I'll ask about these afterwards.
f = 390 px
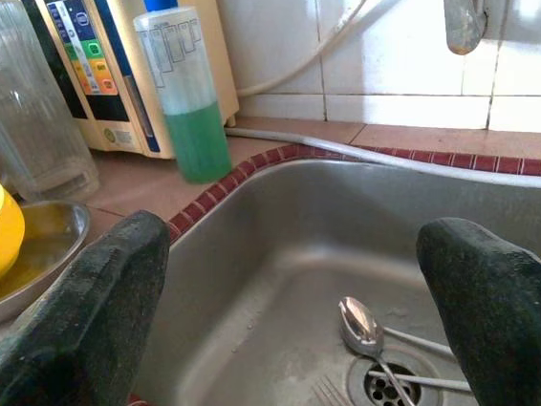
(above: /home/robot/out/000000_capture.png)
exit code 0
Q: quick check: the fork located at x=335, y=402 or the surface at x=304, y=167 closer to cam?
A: It's the fork located at x=335, y=402.
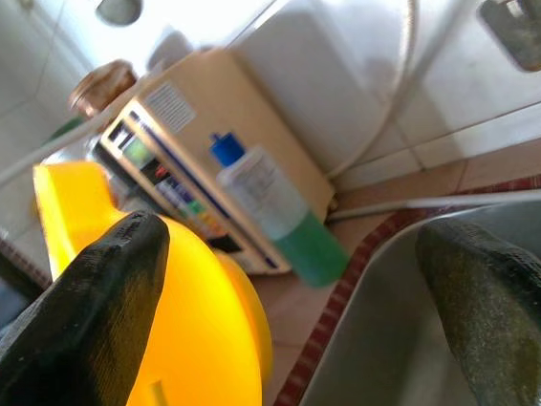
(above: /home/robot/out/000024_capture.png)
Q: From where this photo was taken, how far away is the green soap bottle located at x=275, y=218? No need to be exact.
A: Somewhere near 40 centimetres.
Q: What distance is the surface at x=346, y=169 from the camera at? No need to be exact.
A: 54 centimetres or so.
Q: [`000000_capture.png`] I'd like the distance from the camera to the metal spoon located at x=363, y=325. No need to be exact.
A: Looks like 40 centimetres.
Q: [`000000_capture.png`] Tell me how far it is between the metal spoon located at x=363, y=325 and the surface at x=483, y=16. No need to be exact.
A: roughly 32 centimetres
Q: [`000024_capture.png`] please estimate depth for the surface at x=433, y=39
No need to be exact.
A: That's 38 centimetres.
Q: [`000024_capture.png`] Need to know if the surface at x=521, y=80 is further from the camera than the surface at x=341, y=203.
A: No.
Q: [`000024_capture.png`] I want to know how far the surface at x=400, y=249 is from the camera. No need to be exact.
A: It's about 44 centimetres away.
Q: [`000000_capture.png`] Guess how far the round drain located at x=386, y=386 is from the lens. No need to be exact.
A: That's 36 centimetres.
